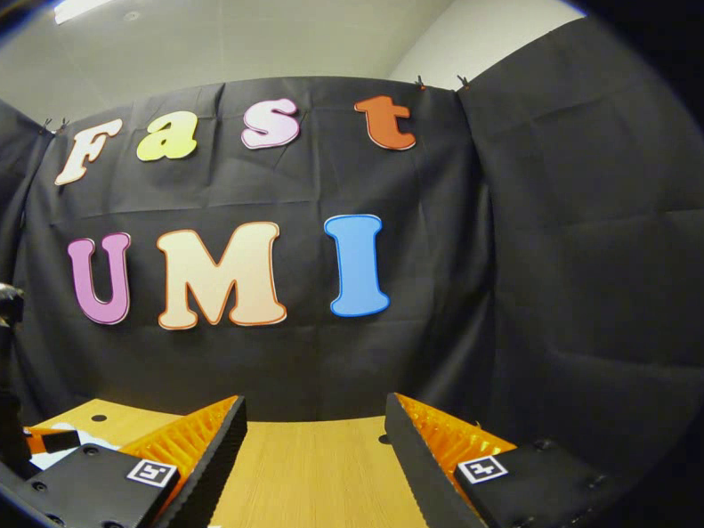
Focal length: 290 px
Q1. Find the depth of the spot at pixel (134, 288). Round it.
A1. about 69 cm

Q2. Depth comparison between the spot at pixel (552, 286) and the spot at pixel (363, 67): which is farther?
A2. the spot at pixel (363, 67)

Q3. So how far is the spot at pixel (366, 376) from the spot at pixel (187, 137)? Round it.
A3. about 111 cm

